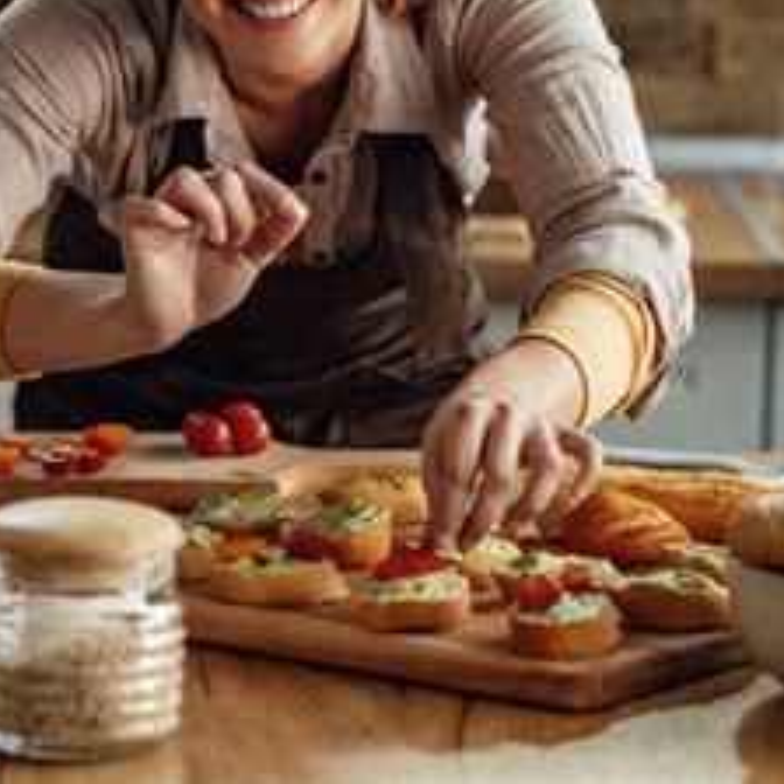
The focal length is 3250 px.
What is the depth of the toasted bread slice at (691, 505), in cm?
231.2
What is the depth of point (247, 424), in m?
2.502
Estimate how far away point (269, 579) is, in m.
2.102
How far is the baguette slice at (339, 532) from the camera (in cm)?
218.6
